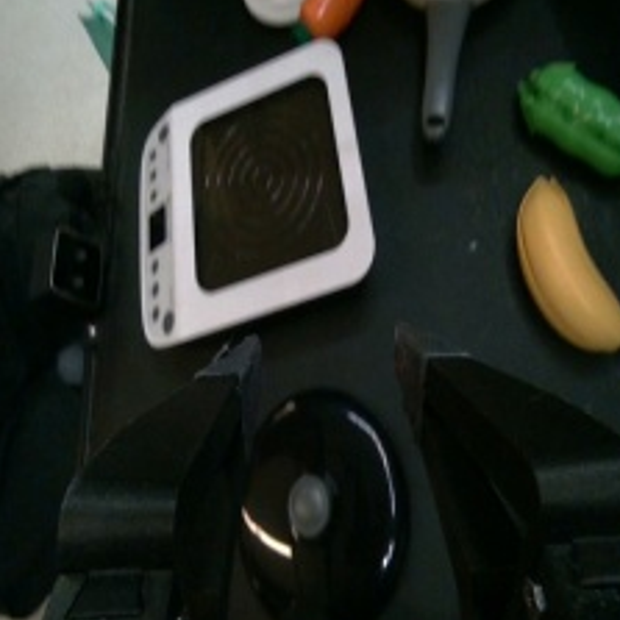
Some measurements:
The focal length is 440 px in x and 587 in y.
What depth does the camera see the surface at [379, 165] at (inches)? about 13.2 in
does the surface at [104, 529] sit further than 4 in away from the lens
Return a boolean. false
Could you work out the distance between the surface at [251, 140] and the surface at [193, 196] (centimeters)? about 5.7 cm
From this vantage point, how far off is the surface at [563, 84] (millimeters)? about 285 mm
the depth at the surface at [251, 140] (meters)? about 0.342 m
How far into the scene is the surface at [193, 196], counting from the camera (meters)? about 0.343 m
